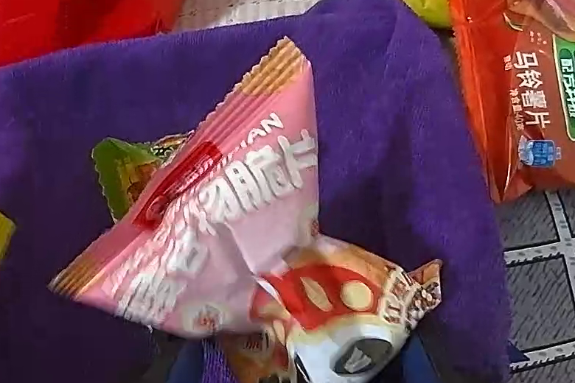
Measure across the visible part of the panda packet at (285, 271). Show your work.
Physical size ≈ 7.1 cm
Edge pixels: (167, 160), (385, 365)
Apparent size = √((385 − 167)² + (365 − 160)²) = 299 px
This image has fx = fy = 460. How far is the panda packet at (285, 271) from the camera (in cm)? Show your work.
Distance from the camera = focal length × physical size / apparent size = 460 × 7.1 / 299 = 10.9 cm
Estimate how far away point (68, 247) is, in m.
0.174
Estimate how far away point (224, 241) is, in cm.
10.1
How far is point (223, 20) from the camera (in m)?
0.242
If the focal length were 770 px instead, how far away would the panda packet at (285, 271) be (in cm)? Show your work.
Distance from the camera = focal length × physical size / apparent size = 770 × 7.1 / 299 = 18.3 cm
